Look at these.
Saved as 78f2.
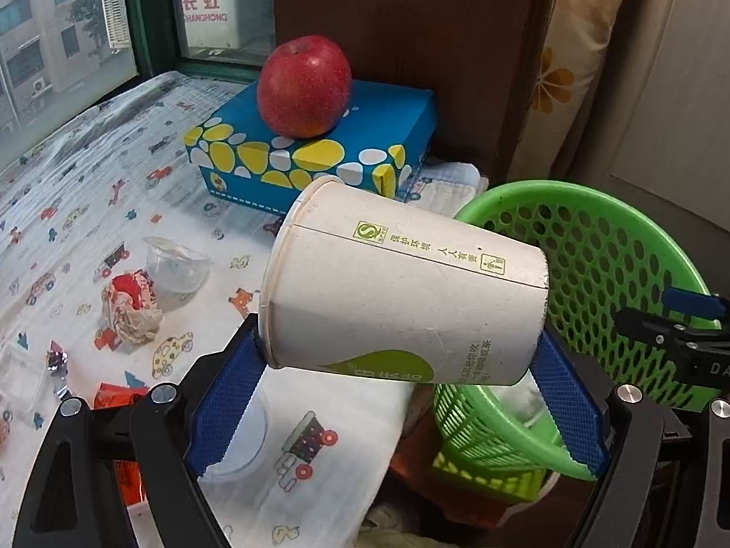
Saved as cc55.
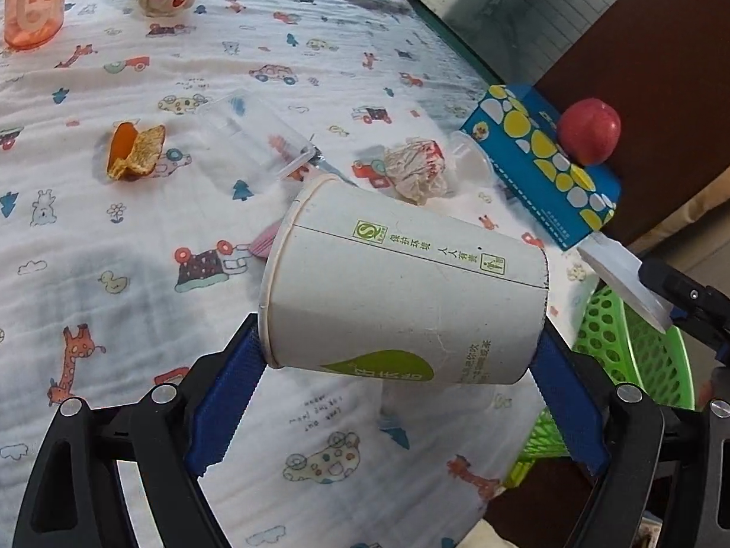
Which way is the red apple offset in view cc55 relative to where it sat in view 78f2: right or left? right
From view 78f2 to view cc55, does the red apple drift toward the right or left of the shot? right
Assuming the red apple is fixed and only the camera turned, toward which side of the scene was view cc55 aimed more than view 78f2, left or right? left
